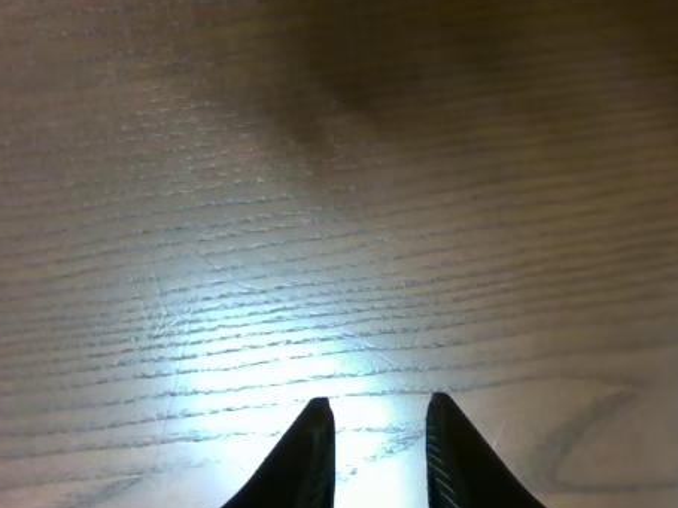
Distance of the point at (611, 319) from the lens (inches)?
7.1
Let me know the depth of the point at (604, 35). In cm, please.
15.8
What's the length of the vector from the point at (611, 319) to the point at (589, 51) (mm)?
100
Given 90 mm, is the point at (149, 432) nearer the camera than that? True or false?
False.
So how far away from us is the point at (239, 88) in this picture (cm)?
15.7
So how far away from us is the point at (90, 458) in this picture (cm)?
18.4
